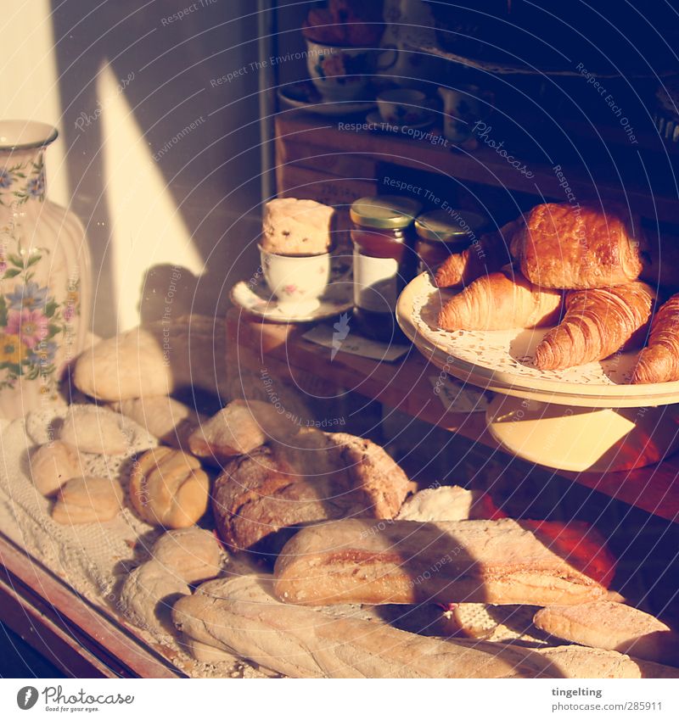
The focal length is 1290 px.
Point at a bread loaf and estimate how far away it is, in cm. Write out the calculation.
Pixel: (359, 640)
Edges: (172, 616), (664, 671)
Apparent size = sqrt((664 - 172)^2 + (671 - 616)^2) = 495 px
Actual size: about 39.3 cm
Depth = focal length * actual size / apparent size = 1290 * 39.3 / 495 = 102.4 cm
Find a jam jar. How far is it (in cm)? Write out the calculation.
Pixel: (382, 261)
Edges: (377, 339), (387, 195)
Apparent size = sqrt((387 - 377)^2 + (339 - 195)^2) = 144 px
Actual size: about 13.2 cm
Depth = focal length * actual size / apparent size = 1290 * 13.2 / 144 = 118.2 cm
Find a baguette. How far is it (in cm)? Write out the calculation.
Pixel: (427, 565)
Edges: (277, 560), (603, 585)
Apparent size = sqrt((603 - 277)^2 + (585 - 560)^2) = 327 px
Actual size: about 26.8 cm
Depth = focal length * actual size / apparent size = 1290 * 26.8 / 327 = 105.7 cm
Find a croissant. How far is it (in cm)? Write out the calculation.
Pixel: (577, 247)
Edges: (513, 240), (640, 255)
Apparent size = sqrt((640 - 513)^2 + (255 - 240)^2) = 128 px
Actual size: about 10.3 cm
Depth = focal length * actual size / apparent size = 1290 * 10.3 / 128 = 103.8 cm
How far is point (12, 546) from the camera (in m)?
1.147
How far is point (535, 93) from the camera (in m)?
1.138
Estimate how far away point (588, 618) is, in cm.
103.9
